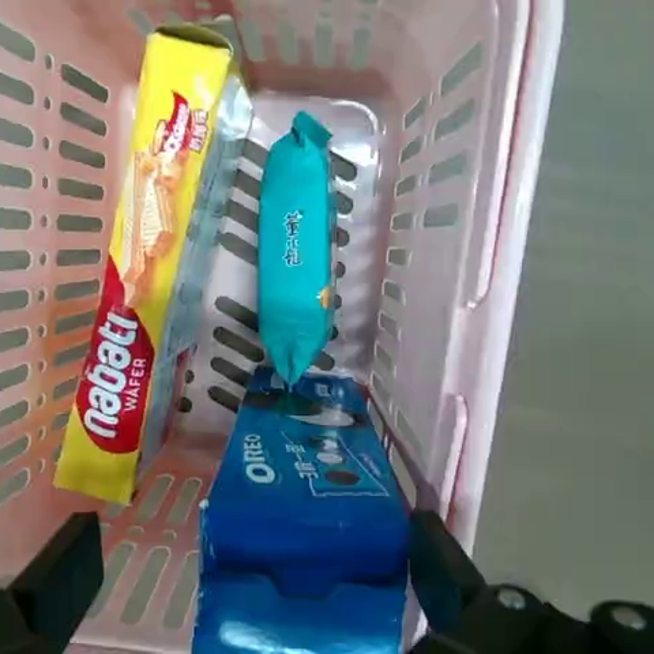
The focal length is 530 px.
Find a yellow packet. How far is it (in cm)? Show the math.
Pixel: (153, 319)
Edges: (108, 501), (208, 28)
Size in pixels = sqrt((208 - 108)^2 + (501 - 28)^2) = 483 px
Actual size ≈ 20.4 cm
Distance = focal length * actual size / size in pixels = 530 * 20.4 / 483 = 22.4 cm
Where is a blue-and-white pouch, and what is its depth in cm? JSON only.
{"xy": [308, 510], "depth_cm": 14.6}
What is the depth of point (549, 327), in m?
0.30
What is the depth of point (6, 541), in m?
0.22
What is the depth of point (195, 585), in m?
0.23
